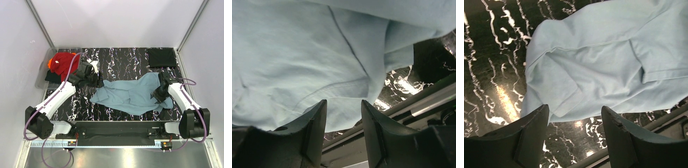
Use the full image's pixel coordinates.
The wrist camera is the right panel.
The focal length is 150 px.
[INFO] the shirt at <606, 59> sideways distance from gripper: Right: 6.5 centimetres.
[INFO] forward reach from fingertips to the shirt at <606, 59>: 17.5 centimetres.
